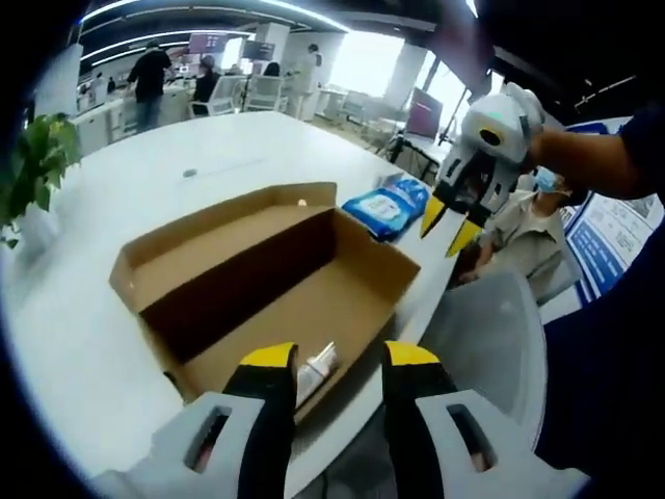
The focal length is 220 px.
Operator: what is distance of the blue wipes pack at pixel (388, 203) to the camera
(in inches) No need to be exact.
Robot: About 19 inches.
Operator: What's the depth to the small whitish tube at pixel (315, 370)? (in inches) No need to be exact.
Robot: About 8 inches.
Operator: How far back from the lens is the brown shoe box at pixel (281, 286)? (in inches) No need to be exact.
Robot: About 12 inches.
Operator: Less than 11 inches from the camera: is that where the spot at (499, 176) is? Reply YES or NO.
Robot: YES.
